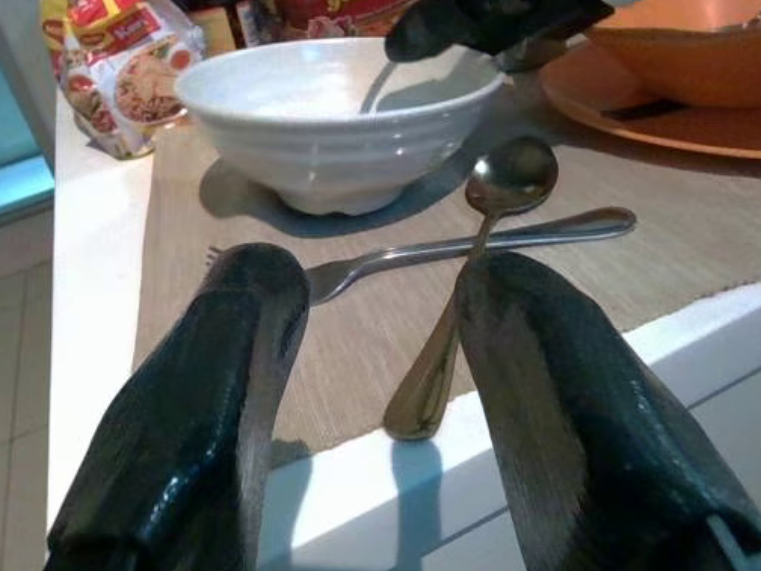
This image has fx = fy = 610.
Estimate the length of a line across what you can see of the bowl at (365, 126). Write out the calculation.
Real span ≈ 12.7 cm
Edge pixels: (200, 126), (474, 126)
Apparent span = 474 − 200 = 274 px
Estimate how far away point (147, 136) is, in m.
0.458
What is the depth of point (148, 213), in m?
0.369
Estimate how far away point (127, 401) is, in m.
0.066
